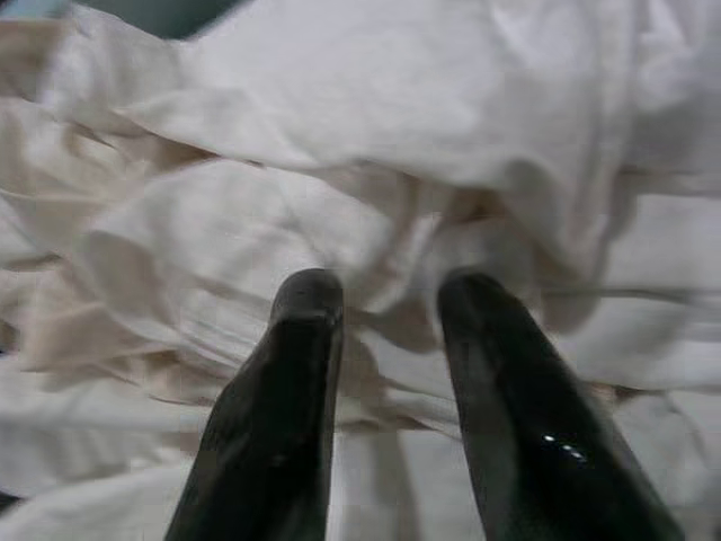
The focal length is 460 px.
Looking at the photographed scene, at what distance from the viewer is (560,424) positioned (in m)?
0.061

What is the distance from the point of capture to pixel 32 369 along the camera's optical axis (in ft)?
0.465

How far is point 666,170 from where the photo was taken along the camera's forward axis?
103mm

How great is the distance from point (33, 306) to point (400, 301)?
0.370 feet

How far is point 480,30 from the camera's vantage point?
3.66 inches

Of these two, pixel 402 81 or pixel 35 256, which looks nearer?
pixel 402 81

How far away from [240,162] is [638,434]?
119 millimetres

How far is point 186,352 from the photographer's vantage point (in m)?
0.128

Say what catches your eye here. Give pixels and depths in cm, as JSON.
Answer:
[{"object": "crumpled white cloth", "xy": [372, 148], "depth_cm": 9.5}]

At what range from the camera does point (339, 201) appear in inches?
4.13

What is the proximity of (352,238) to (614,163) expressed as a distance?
5.6 cm

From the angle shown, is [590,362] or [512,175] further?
[590,362]

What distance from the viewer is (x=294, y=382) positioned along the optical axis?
0.066m

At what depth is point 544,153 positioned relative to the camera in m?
0.084

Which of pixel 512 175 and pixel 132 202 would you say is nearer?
pixel 512 175

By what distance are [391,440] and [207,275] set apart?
65mm

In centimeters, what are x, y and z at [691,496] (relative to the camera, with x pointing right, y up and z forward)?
(7.2, -5.1, 10.6)

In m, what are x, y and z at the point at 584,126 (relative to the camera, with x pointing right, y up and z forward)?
(0.040, 0.027, 0.086)
